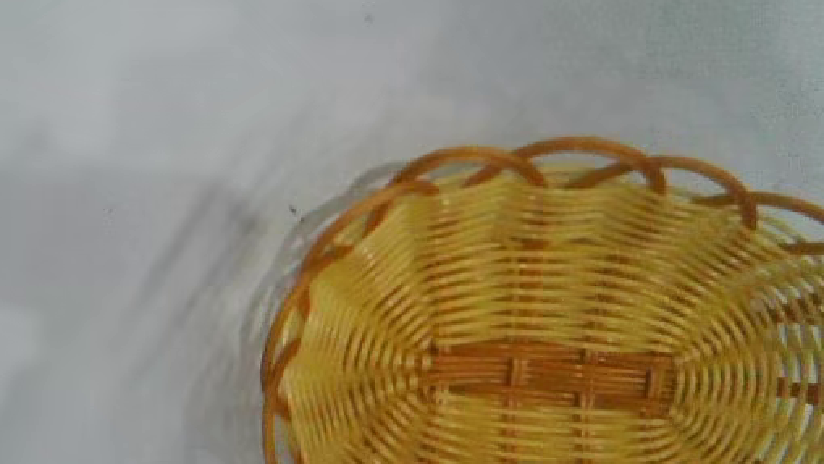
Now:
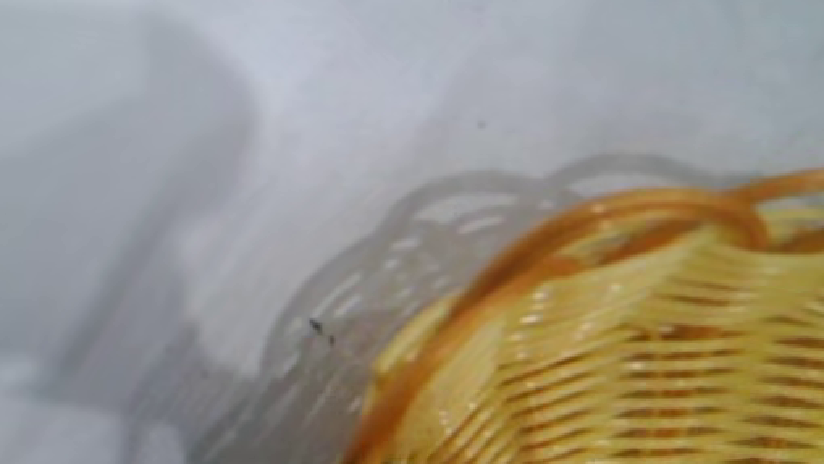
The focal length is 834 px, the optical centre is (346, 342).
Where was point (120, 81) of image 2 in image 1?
[177, 85]
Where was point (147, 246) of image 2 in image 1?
[192, 182]
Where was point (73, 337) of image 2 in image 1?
[147, 237]
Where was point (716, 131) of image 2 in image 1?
[555, 114]
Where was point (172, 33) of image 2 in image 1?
[207, 57]
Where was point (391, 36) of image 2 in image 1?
[338, 57]
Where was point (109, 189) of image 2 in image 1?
[170, 148]
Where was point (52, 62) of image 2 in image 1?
[140, 75]
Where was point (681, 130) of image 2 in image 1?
[530, 113]
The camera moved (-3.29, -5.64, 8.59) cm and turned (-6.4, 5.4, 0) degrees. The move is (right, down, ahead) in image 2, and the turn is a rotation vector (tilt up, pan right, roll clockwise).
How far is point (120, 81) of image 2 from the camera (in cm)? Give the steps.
In image 1: (177, 85)
Lens distortion: small
Corrected for the turn = (177, 85) rotated by (6.4, -5.4, 0) degrees = (84, -29)
Disparity in y = -29 - 81 = -110 px
Pixels from centre = -29 - 342 = -371 px
Depth = (focal length · move down - pixels from centre · move ahead) / disparity = (834 · (-5.64) - (-371) · 8.59) / (-110) = (-4703.76 - (-3186.89)) / (-110) = -1516.87 / (-110) = 13.8 cm
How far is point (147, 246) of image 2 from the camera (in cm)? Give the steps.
In image 1: (192, 182)
Lens distortion: small
Corrected for the turn = (192, 182) rotated by (6.4, -5.4, 0) degrees = (103, 78)
Disparity in y = 78 - 246 = -168 px
Pixels from centre = 78 - 342 = -264 px
Depth = (focal length · move down - pixels from centre · move ahead) / disparity = (834 · (-5.64) - (-264) · 8.59) / (-168) = (-4703.76 - (-2267.76)) / (-168) = -2436 / (-168) = 14.5 cm
